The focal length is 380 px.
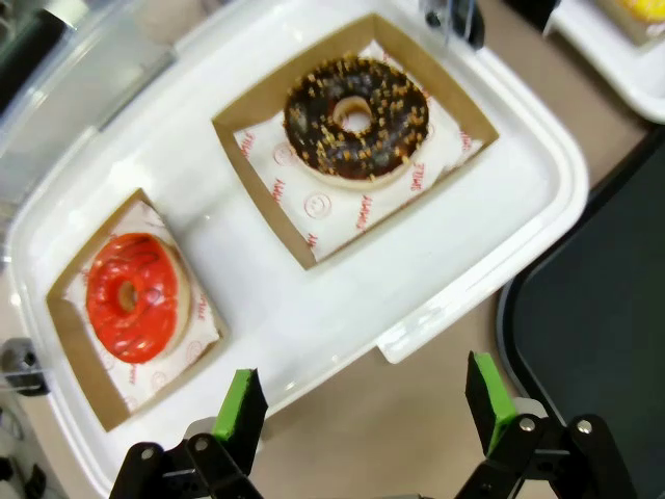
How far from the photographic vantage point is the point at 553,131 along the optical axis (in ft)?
0.68

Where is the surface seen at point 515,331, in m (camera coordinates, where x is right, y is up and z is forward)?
(0.119, -0.049, 0.221)

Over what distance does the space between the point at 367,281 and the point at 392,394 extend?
0.250 feet

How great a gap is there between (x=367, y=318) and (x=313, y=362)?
0.148 ft

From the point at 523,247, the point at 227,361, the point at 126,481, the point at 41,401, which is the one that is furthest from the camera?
the point at 41,401

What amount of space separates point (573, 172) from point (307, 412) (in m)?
0.24

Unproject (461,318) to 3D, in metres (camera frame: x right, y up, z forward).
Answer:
(0.083, -0.041, 0.230)

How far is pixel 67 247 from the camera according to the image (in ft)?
0.97

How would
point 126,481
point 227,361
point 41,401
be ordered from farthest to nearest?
point 41,401 > point 227,361 > point 126,481

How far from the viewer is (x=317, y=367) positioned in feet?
0.76

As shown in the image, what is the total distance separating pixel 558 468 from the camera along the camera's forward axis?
0.267 ft

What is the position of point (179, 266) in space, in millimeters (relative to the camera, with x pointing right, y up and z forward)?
(-103, -8, 241)

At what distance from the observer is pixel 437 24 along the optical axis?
21.1 cm

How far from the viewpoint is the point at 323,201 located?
245 mm

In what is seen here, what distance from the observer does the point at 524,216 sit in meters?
0.22

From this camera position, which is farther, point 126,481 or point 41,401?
point 41,401

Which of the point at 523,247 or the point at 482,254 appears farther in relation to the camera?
the point at 482,254

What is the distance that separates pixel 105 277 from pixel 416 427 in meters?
0.24

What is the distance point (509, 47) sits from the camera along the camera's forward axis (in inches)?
9.71

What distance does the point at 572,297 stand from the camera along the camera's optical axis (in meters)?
0.22

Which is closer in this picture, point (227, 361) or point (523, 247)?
point (523, 247)

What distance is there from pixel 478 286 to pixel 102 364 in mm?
295

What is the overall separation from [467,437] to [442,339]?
7.0 centimetres
